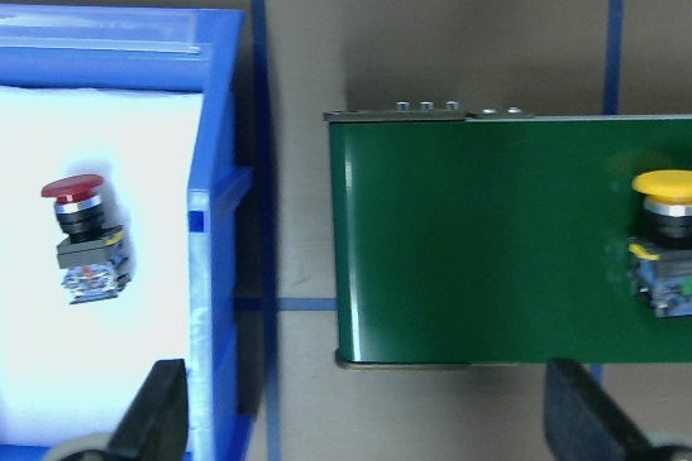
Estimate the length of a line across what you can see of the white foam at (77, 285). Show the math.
Real span ≈ 24.6 cm
Edge pixels: (72, 436), (84, 90)
Span in the image = √((84 − 72)² + (436 − 90)²) = 346 px
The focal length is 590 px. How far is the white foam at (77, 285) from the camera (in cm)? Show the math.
Distance = focal length × real span / span in the image = 590 × 24.6 / 346 = 41.9 cm
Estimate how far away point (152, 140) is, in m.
0.385
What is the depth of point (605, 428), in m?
0.114
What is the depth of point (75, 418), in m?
0.416
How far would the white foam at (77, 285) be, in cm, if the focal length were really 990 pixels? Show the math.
Distance = focal length × real span / span in the image = 990 × 24.6 / 346 = 70.4 cm
